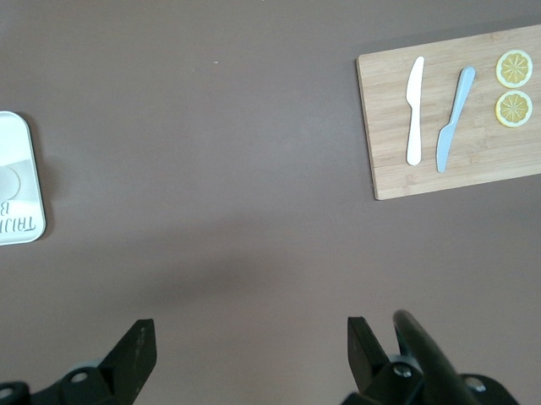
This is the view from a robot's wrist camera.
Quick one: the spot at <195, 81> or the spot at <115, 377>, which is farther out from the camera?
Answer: the spot at <195, 81>
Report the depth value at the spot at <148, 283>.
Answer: 0.571 metres
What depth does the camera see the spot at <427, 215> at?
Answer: 0.564 metres
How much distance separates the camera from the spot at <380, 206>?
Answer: 0.562 metres
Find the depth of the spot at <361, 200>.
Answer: 0.560 metres
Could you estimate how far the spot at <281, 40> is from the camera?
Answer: 0.535 metres
